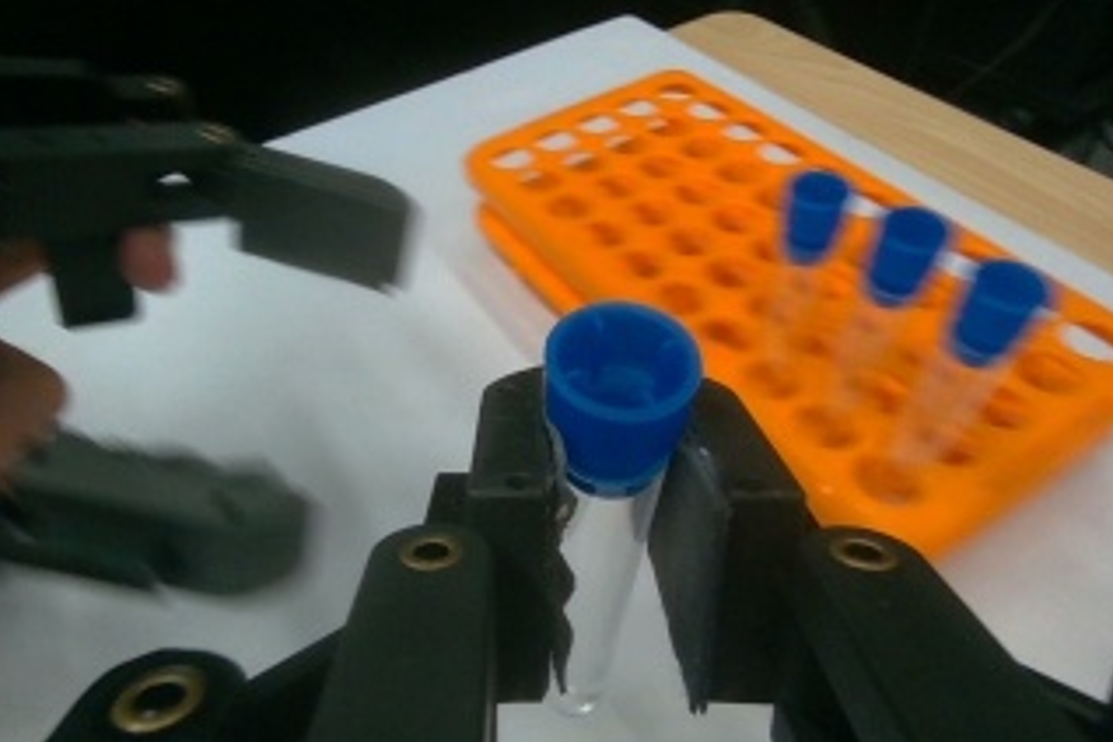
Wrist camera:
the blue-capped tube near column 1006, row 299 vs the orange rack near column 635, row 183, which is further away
The orange rack.
